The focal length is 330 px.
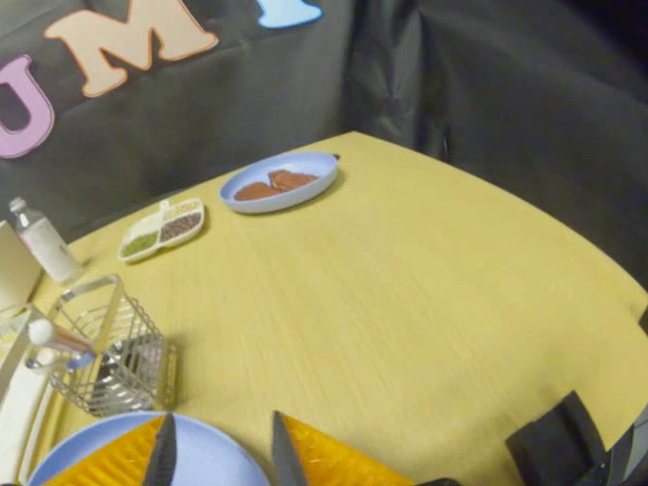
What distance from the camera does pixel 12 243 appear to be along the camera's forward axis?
1.503 ft

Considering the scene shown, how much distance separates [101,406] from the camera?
7.78 inches

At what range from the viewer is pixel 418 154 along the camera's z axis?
21.98 inches

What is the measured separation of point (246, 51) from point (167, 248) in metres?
0.57

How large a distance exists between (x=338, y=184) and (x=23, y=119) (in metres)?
0.79

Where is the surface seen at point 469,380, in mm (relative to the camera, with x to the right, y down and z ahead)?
(114, 104, 208)

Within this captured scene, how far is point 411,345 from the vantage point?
246 millimetres

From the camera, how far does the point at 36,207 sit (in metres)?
0.65

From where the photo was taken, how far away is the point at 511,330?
0.771 ft

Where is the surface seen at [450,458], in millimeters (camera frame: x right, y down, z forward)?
(95, 146, 160)

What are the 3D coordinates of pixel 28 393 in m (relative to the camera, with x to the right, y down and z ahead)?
(-0.316, 0.185, 0.221)

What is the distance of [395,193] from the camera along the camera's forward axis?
1.475 feet

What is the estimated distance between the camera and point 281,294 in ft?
1.06

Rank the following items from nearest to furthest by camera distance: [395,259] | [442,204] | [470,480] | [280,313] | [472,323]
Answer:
1. [470,480]
2. [472,323]
3. [280,313]
4. [395,259]
5. [442,204]

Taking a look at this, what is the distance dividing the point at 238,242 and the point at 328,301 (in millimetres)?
175

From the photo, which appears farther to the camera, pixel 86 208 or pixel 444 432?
pixel 86 208

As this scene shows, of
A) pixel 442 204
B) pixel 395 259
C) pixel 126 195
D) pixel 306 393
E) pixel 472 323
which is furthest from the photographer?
pixel 126 195

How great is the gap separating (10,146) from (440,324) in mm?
996

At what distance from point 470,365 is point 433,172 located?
354 mm

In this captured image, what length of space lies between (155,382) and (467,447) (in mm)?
245

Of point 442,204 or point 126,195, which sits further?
point 126,195

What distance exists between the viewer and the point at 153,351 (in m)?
0.25

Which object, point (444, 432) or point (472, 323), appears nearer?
point (444, 432)
